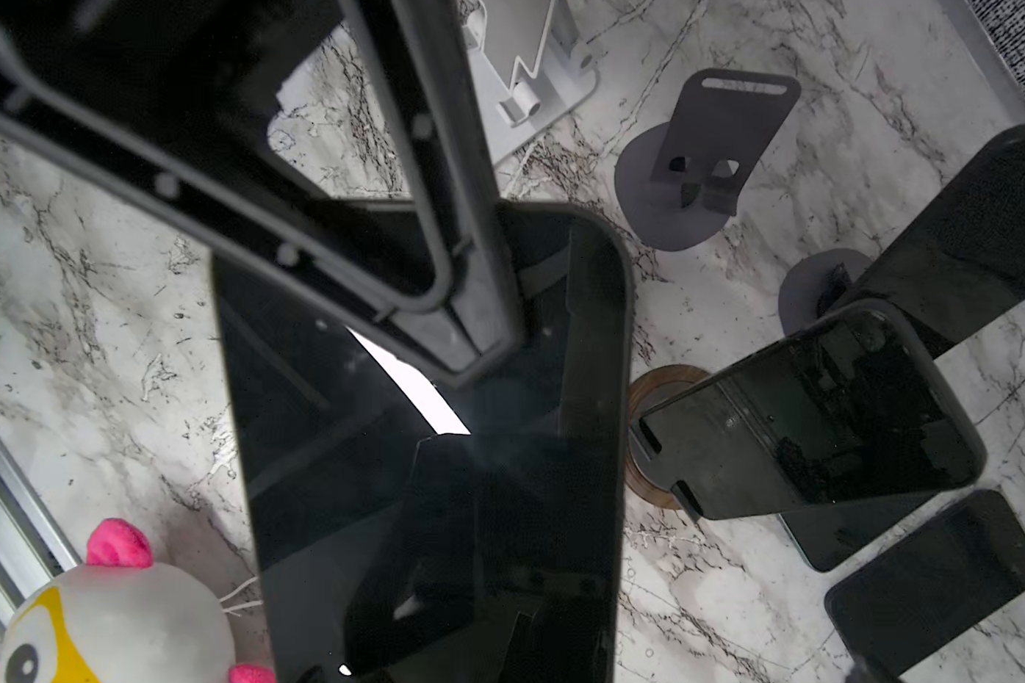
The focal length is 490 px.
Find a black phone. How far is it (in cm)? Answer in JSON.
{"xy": [936, 584], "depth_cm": 34.5}
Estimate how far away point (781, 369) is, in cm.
19.8
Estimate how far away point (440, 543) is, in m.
0.093
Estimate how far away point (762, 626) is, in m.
0.347
